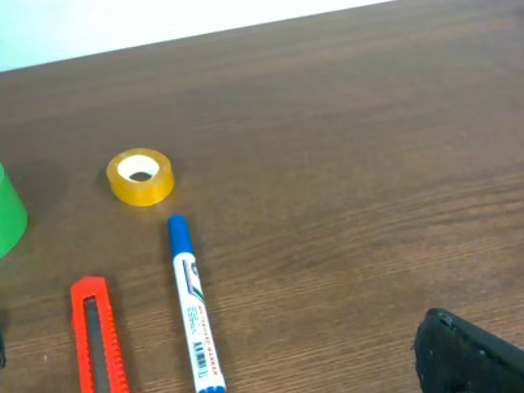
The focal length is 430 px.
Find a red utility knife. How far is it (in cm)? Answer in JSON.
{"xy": [103, 385], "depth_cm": 23.3}
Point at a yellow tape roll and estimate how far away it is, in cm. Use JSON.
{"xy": [139, 171], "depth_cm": 37.2}
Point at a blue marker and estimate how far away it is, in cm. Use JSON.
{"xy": [208, 379], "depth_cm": 21.9}
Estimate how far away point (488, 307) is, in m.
0.25
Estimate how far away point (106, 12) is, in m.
0.56
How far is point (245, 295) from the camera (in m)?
0.27
